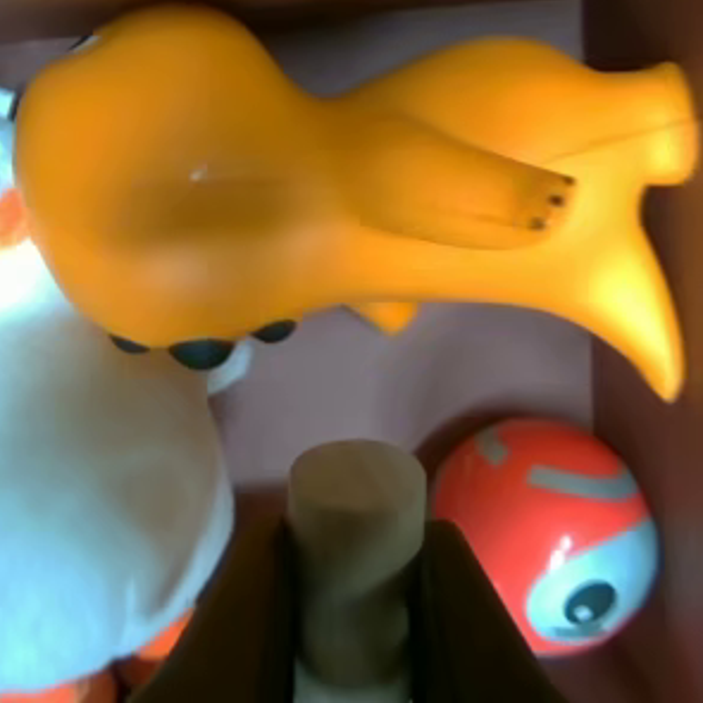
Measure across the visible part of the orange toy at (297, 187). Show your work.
Physical span ≈ 12.4 cm
Edge pixels: (18, 160), (639, 222)
Span in the image = √((639 - 18)² + (222 - 160)²) = 624 px
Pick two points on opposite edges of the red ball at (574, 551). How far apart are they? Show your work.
Physical span ≈ 5.6 cm
Edge pixels: (485, 430), (626, 622)
Span in the image = √((626 - 485)² + (622 - 430)²) = 238 px
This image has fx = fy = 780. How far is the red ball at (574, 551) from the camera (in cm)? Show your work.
Distance from the camera = focal length · physical span / span in the image = 780 · 5.6 / 238 = 18.4 cm
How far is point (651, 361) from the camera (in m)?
0.175
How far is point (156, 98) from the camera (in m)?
0.137
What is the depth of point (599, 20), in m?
0.199
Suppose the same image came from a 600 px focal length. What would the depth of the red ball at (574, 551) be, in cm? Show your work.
Distance from the camera = focal length · physical span / span in the image = 600 · 5.6 / 238 = 14.1 cm
